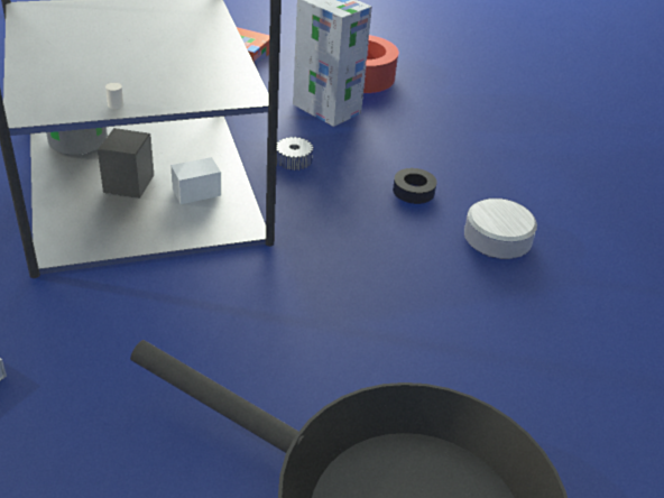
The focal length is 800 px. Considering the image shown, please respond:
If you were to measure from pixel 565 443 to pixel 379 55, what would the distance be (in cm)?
76.9

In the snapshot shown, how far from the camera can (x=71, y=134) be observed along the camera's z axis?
1.04m

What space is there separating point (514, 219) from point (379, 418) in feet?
1.16

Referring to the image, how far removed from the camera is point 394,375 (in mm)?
815

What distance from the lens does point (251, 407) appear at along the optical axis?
70.3cm

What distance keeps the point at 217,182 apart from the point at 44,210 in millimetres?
212

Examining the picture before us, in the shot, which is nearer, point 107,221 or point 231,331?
point 231,331

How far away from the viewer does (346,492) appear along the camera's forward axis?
0.70 metres

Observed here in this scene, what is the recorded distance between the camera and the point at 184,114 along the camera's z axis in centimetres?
82.2

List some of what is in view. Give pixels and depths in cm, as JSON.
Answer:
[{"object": "gear", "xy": [294, 154], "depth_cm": 108.3}, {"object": "cap", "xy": [114, 95], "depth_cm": 80.7}, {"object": "block", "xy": [126, 163], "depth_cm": 97.1}]

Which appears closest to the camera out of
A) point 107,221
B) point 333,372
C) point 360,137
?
point 333,372

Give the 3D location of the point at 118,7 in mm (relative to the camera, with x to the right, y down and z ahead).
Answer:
(-273, -308, 1013)

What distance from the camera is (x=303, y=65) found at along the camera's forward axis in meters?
1.18

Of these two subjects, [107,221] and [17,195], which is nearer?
[17,195]

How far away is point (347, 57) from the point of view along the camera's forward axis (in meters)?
1.13

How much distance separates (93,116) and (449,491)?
50.0cm

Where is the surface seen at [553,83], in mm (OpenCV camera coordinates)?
(375, -280, 1348)

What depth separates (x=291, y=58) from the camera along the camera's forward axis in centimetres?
135.4
